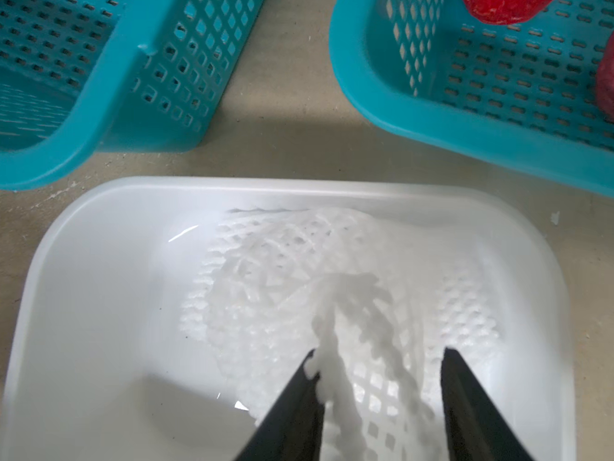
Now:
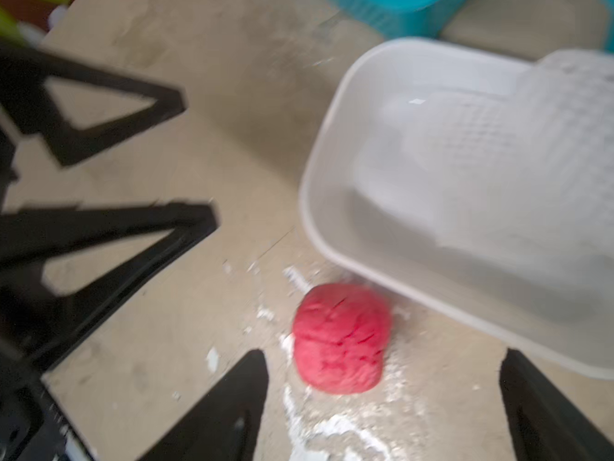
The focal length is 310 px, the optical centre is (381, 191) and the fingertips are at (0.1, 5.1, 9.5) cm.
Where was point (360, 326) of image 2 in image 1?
out of view
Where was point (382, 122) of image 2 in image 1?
[164, 272]
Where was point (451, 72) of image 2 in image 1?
[208, 201]
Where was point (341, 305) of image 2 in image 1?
out of view
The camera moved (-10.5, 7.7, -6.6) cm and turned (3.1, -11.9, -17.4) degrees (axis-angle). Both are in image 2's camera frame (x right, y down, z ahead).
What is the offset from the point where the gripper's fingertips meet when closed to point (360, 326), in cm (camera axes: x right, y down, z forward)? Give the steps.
In image 1: out of view, so can't triangulate
Depth by eye ≈ 20.2 cm
Right of the camera ≈ -1.4 cm
Down from the camera ≈ 8.2 cm
Offset = (right, down, depth) - fingertips = (-1.4, 8.2, 20.2) - (0.1, 5.1, 9.5) = (-1.5, 3.1, 10.7) cm
Between the fingers? no
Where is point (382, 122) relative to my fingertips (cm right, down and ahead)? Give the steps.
In image 1: (164, 272)
Lens distortion: small
Corrected for the turn = (164, 272) rotated by (-3.1, 11.9, 17.4) degrees = (232, 227)
Parallax in x = 232 - 382 = -150 px
Pixels from centre = 232 - 381 = -149 px
Depth = (focal length · move right - pixels from centre · move ahead) / parallax = (310 · (-10.5) - (-149) · (-6.6)) / (-150) = (-3255 - 983.4) / (-150) = -4238.4 / (-150) = 28.3 cm
Right of the camera ≈ 0.1 cm
Down from the camera ≈ -5.9 cm
Offset = (right, down, depth) - fingertips = (0.1, -5.9, 28.3) - (0.1, 5.1, 9.5) = (0.0, -11.0, 18.8) cm
Between the fingers? no
